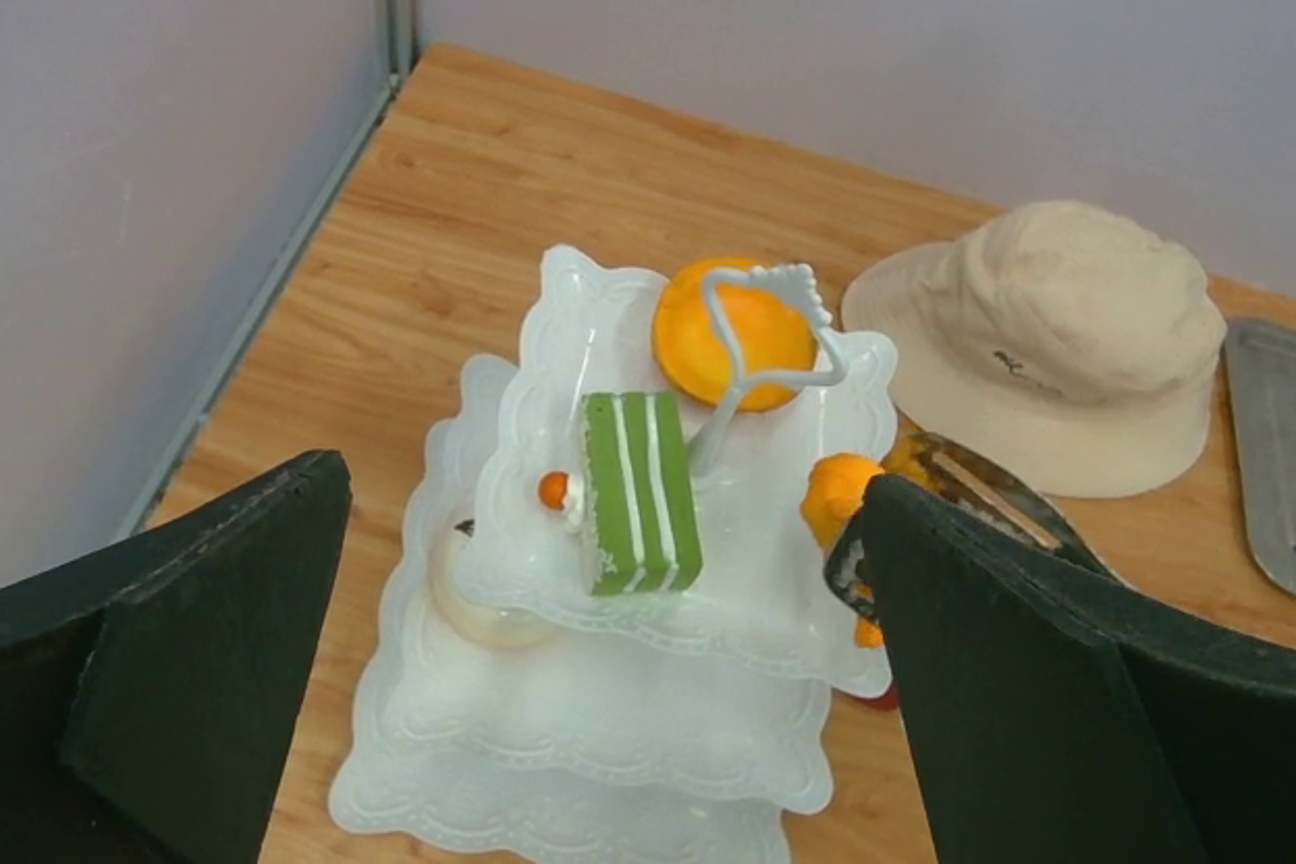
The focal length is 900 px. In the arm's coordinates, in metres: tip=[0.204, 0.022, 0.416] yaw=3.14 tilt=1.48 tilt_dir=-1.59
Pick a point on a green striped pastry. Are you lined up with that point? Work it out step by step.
Green striped pastry: pixel (638, 536)
Where the gripper would land, going straight down: (500, 825)
Offset right in the image ≈ 0.028 m
Offset up in the image ≈ 0.049 m
Image right, in the arm's axes = (cos(yaw), sin(yaw)) = (cos(3.14), sin(3.14)) = (-1.000, 0.002)
Image up, in the arm's axes = (-sin(yaw), cos(yaw)) = (-0.002, -1.000)
Move = offset right × image right + offset up × image up = 0.028 × (-1.000, 0.002) + 0.049 × (-0.002, -1.000) = (-0.028, -0.049) m
New position = tip + move = (0.204, 0.022) + (-0.028, -0.049) = (0.176, -0.027) m
Length of the move = √((-0.028)² + (-0.049)²) = 0.056 m
Lined up (within 0.02 m)? 0.056 ≥ 0.02, so no
